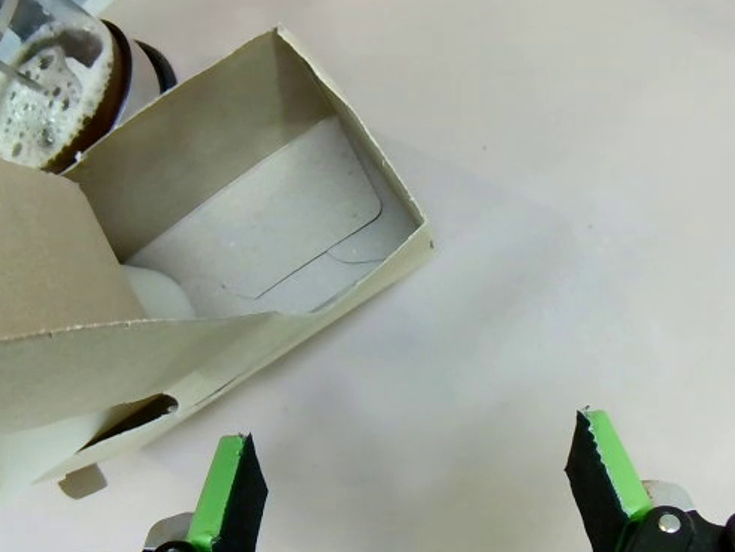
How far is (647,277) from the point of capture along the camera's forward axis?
0.731 feet

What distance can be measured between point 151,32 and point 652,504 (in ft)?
1.078

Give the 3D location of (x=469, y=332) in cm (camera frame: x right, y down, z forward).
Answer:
(4.5, 2.5, 23.4)

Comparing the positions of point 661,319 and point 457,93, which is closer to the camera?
point 661,319

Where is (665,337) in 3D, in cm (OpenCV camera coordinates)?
(13.5, 2.7, 21.8)

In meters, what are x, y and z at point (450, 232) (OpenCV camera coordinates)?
(0.037, -0.020, 0.241)

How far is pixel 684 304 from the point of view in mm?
218

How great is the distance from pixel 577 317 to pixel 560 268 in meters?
0.023

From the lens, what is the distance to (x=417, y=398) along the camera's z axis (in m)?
0.235

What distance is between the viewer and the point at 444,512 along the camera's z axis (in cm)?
22.7

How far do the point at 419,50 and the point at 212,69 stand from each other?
119 millimetres

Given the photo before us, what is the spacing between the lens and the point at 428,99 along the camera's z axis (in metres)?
0.250

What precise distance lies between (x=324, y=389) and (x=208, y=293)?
7.4 centimetres

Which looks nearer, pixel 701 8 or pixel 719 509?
pixel 719 509

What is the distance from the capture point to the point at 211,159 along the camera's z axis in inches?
9.04

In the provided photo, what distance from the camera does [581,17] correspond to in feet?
0.791

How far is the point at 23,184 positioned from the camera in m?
0.142

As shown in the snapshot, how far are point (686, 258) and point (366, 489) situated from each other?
18.3 centimetres

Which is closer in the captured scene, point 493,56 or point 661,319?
point 661,319

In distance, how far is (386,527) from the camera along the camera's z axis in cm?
23.0

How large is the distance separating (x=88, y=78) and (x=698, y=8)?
29.9 centimetres
